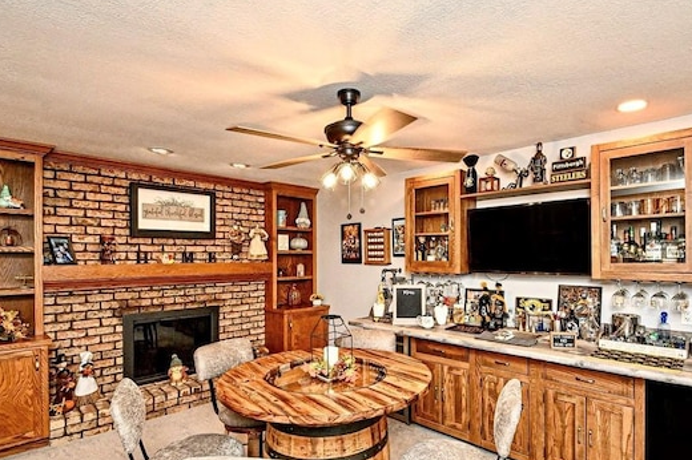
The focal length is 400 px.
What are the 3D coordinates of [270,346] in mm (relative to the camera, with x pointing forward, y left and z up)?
(5262, 972, -1545)

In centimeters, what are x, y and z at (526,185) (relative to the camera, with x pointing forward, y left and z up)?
(336, -158, 39)

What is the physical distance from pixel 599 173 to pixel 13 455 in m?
5.04

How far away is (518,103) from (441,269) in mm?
1794

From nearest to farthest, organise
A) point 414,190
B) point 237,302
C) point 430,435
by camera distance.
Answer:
point 430,435 → point 414,190 → point 237,302

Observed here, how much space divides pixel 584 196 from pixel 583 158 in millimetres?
297

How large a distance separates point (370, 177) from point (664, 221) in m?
2.03

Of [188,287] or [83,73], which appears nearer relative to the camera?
[83,73]

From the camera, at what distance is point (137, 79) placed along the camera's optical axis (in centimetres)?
222

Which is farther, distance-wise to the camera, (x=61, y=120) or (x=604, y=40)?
(x=61, y=120)

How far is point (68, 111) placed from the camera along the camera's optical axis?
2.75 metres

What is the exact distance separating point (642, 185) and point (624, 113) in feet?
1.69

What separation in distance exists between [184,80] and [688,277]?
10.6 feet

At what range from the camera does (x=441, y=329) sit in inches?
138

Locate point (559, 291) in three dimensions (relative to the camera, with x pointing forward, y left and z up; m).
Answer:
(3.19, -1.81, -0.52)

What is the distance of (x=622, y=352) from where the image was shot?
2469mm

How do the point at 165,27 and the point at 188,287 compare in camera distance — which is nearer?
the point at 165,27

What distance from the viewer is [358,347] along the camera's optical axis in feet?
10.8

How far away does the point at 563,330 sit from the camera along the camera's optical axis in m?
3.07

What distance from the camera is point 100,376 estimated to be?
4058mm

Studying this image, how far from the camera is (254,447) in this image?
258 cm

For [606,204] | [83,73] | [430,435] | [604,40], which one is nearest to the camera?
[604,40]

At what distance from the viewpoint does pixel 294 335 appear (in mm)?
5149
